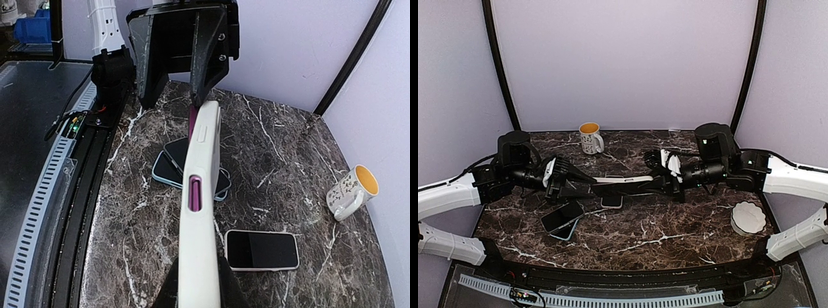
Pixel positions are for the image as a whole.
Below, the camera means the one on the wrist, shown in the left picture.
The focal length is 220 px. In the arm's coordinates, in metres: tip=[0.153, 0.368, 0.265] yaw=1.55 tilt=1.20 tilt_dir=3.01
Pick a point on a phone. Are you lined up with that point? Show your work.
Phone: pixel (194, 191)
Spot straight below the gripper: (153, 299)
Error right in the picture ≈ -0.010 m, ignoring height (the point only appears right of the landing spot because of the viewpoint)
Error up in the picture ≈ 0.021 m
Picture right, in the arm's axes = (cos(yaw), sin(yaw)) = (cos(1.55), sin(1.55)) = (0.021, 1.000)
Picture up, in the arm's axes = (-sin(yaw), cos(yaw)) = (-1.000, 0.021)
Move = error right * picture right + error up * picture up = -0.010 * (0.021, 1.000) + 0.021 * (-1.000, 0.021) = (-0.021, -0.010) m
New position = tip + move = (0.153, 0.368) + (-0.021, -0.010) = (0.132, 0.358) m
Length of the move = sqrt((-0.021)^2 + (-0.010)^2) = 0.023 m
Lined up (within 0.02 m)? 0.023 >= 0.02, so no
